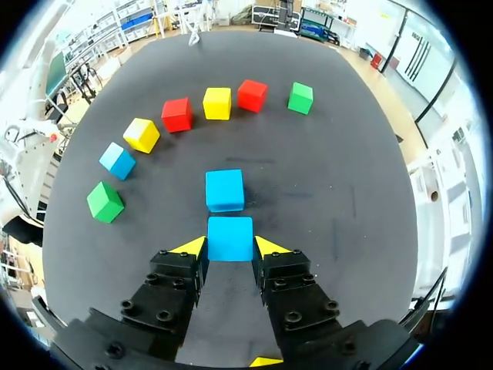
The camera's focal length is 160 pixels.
Would you mind estimating how wide the blue cube at pixel [229, 237] is?
28 mm.
How far away does the blue cube at pixel [229, 237] sit from the point where this was shot?
97 mm.
